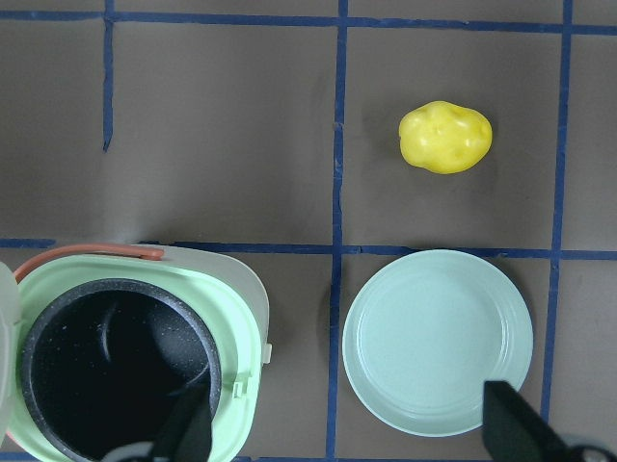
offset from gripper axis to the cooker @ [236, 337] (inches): 3 to the left, 1 down
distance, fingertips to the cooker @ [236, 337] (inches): 6
